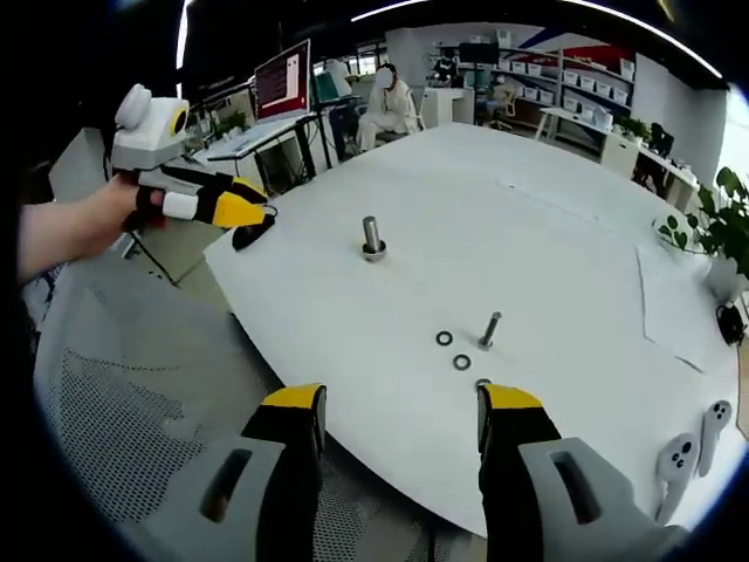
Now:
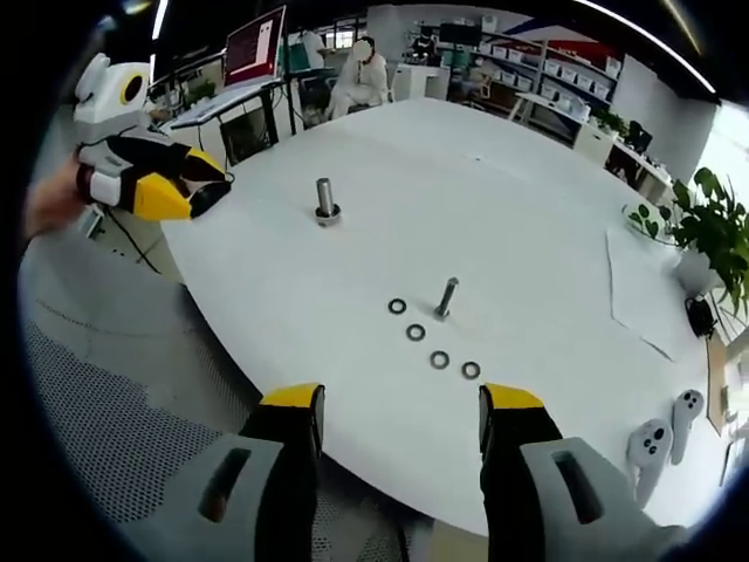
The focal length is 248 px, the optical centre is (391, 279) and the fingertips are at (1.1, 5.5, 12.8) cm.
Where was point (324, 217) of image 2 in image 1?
[371, 253]
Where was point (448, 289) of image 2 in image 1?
[492, 322]
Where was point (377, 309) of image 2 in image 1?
[424, 341]
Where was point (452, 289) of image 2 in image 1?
[495, 322]
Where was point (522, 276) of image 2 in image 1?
[558, 303]
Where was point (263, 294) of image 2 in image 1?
[314, 325]
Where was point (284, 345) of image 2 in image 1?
[335, 373]
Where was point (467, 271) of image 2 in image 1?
[506, 300]
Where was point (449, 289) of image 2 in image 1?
[493, 322]
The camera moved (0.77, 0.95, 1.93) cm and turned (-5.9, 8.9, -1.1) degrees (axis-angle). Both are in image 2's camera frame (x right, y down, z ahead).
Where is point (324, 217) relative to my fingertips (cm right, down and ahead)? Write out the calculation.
Same point in image 1: (371, 253)
Lens distortion: small
Corrected for the turn = (371, 253) rotated by (5.9, -8.9, 1.1) degrees = (331, 225)
Disparity in y = 225 - 217 = 8 px, too small to triangulate
Depth ≈ 32.6 cm
Right of the camera ≈ -9.3 cm
Down from the camera ≈ -8.6 cm
From the fingertips = (right, down, depth) - fingertips = (-9.3, -8.6, 32.6) - (1.1, 5.5, 12.8) = (-10.4, -14.1, 19.8) cm
Between the fingers? no
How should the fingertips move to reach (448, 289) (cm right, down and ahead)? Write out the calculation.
Same point in image 1: (492, 322)
Lens distortion: small
Corrected for the turn = (492, 322) rotated by (5.9, -8.9, 1.1) degrees = (448, 296)
Disparity in y = 296 - 289 = 7 px, too small to triangulate
Depth ≈ 21.7 cm
Right of the camera = (x - centre x) × depth / focal length = (448 - 391) × 21.7 / 248 = 5.0 cm
Down from the camera = (y - centre y) × depth / focal length = (289 - 279) × 21.7 / 248 = 0.9 cm
From the fingertips = (right, down, depth) - fingertips = (5.0, 0.9, 21.7) - (1.1, 5.5, 12.8) = (3.9, -4.6, 8.9) cm
Between the fingers? no
